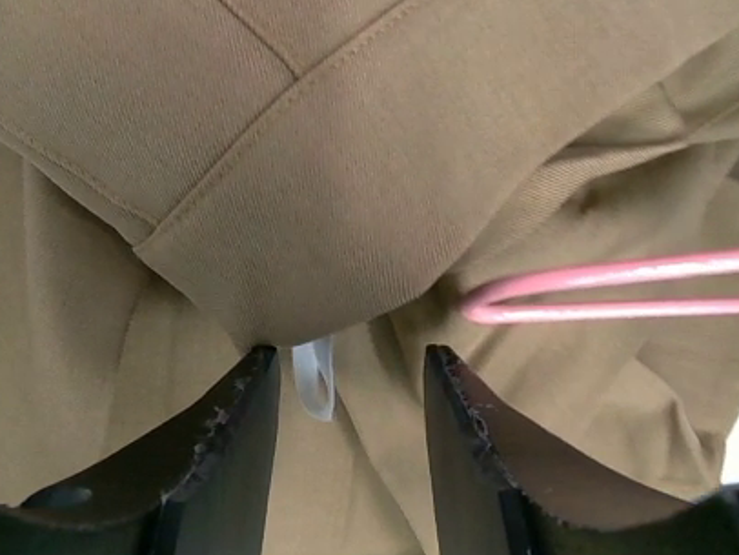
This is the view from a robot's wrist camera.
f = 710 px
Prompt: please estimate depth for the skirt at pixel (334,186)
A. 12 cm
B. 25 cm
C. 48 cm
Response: A

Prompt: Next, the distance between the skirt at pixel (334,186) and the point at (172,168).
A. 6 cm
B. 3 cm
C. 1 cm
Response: B

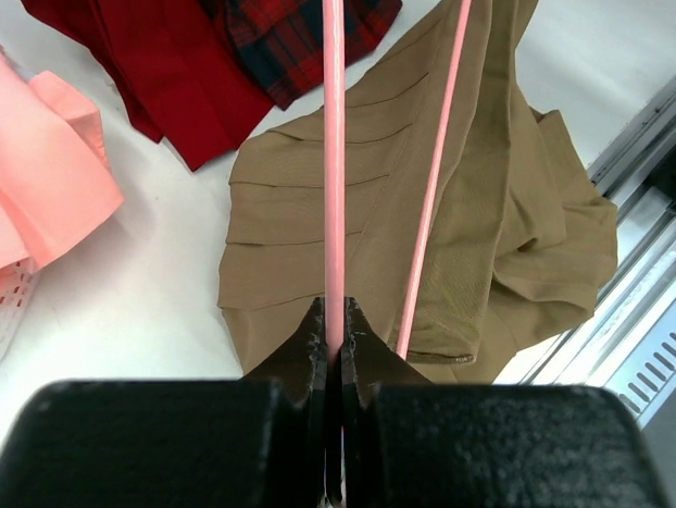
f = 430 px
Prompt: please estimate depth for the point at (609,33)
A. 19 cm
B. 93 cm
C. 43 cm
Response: C

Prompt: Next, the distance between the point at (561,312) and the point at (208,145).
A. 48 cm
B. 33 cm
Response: B

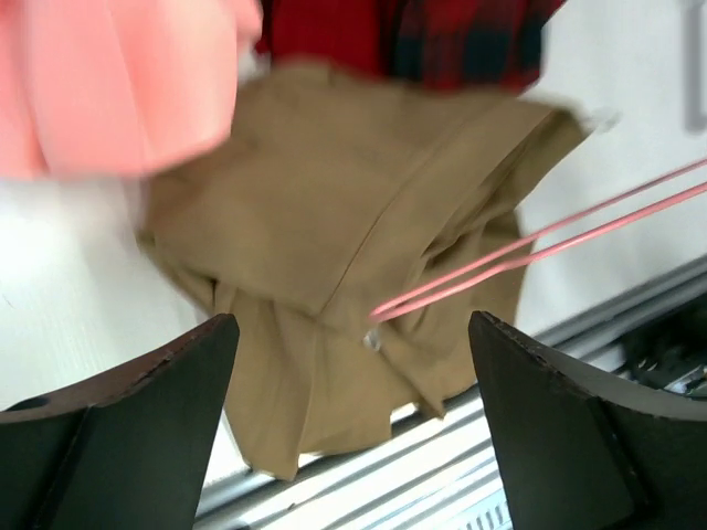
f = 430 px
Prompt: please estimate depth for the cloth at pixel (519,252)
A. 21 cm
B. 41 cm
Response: B

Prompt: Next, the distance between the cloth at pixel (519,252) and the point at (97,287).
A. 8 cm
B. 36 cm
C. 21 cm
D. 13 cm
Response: B

